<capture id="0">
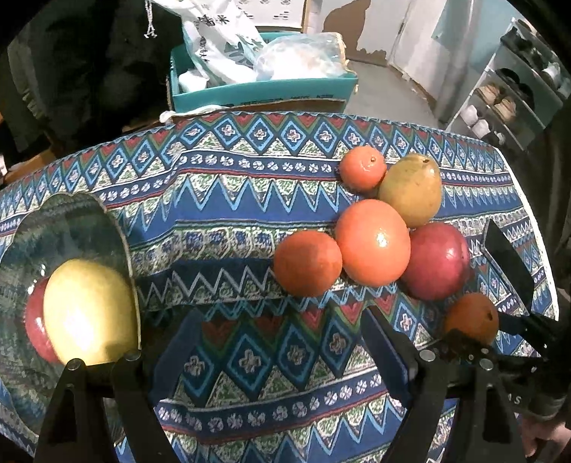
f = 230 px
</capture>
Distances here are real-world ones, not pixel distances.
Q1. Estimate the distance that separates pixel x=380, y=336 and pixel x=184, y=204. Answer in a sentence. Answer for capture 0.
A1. It's about 6.3in.

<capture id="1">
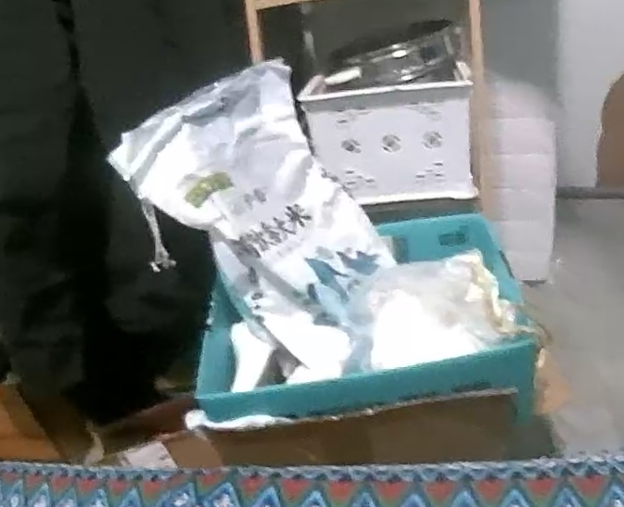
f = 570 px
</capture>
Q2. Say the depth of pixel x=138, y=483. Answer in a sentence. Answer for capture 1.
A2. That's 17.4in.

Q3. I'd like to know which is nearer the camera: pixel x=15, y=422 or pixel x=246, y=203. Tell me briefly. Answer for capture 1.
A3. pixel x=246, y=203

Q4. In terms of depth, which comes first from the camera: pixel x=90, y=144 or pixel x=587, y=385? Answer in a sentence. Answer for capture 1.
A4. That's pixel x=90, y=144.

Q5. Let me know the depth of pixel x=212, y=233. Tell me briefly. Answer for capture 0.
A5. Roughly 6.6in.

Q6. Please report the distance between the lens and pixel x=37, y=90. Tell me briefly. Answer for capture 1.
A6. About 23.0in from the camera.

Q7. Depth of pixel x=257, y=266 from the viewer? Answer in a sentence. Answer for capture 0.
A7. It's 6.5in away.

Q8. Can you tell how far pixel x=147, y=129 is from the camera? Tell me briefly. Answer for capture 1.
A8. 22.3in, roughly.

